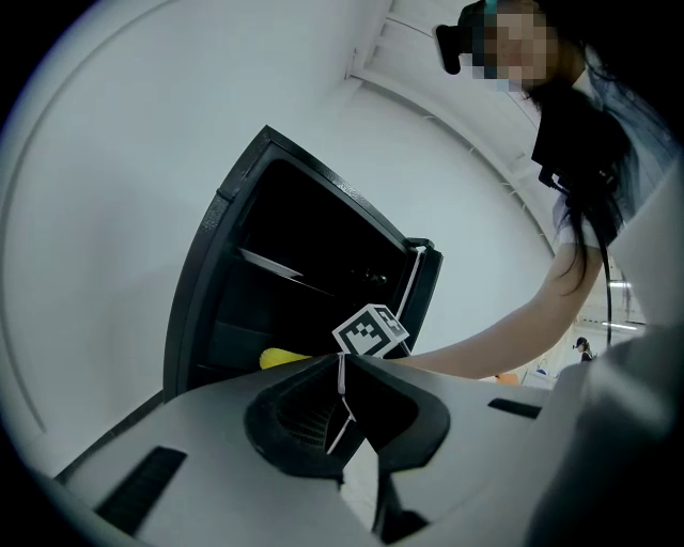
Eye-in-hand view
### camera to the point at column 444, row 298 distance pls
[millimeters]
1108 mm

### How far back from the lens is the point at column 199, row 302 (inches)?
5.8 in

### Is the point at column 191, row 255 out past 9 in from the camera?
No

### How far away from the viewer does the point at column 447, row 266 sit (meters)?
1.113 m

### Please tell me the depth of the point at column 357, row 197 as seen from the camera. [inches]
9.8 in

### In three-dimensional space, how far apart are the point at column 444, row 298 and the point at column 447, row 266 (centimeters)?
24.8 cm

